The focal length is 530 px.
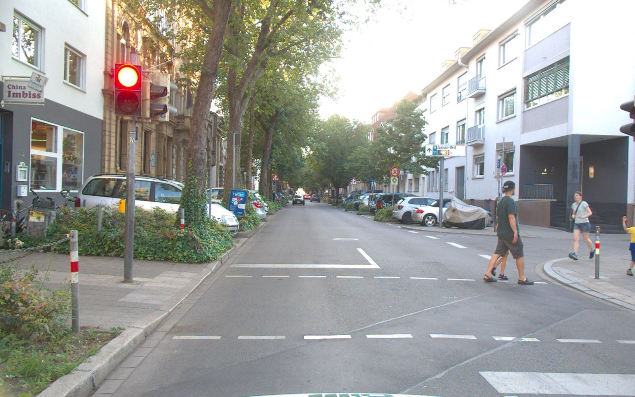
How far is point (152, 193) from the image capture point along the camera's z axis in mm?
14858

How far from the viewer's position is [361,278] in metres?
9.72

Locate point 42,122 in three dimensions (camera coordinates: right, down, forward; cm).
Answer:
(-894, -221, 1706)

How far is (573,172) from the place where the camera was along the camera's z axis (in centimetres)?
2297

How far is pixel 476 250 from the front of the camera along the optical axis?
47.2 feet

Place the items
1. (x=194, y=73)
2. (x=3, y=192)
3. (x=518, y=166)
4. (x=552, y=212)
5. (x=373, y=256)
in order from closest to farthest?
(x=194, y=73), (x=373, y=256), (x=3, y=192), (x=552, y=212), (x=518, y=166)

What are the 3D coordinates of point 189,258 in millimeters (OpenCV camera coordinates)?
(-2650, 1204, 10647)

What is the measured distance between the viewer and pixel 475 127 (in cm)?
3443

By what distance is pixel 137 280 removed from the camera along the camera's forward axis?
8588 mm

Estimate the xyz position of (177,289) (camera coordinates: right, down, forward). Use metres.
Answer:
(-2.23, 1.37, 8.17)

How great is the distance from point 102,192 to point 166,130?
15807 millimetres

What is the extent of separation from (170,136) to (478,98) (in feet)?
65.3

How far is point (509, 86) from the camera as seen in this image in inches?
1170

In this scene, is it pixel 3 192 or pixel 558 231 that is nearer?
pixel 3 192

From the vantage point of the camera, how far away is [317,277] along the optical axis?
31.9ft

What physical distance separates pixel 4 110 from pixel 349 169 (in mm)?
40766

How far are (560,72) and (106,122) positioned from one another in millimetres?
20232

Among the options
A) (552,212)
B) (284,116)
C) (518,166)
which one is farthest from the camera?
(284,116)

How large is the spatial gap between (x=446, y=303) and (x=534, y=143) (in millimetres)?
22188

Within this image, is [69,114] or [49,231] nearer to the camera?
[49,231]

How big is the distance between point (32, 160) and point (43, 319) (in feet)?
44.7

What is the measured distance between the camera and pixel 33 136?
16.5 m

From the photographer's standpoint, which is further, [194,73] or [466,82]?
[466,82]
